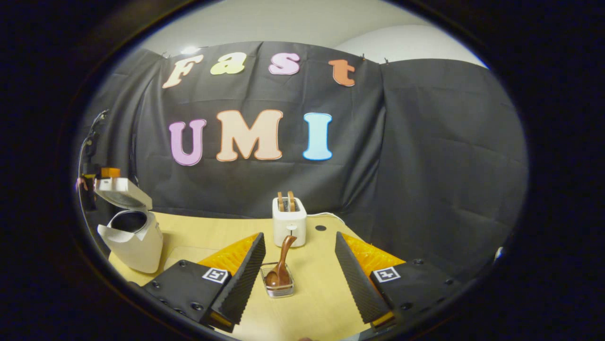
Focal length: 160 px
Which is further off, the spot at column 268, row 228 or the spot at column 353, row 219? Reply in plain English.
As for the spot at column 268, row 228 and the spot at column 353, row 219, the farther away is the spot at column 353, row 219.
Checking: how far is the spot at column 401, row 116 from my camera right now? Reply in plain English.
Measured from the camera, the spot at column 401, row 116 is 76.9 cm away.
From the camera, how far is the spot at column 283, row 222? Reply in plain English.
The z-distance from the camera to the spot at column 283, row 222 is 50.8 cm.
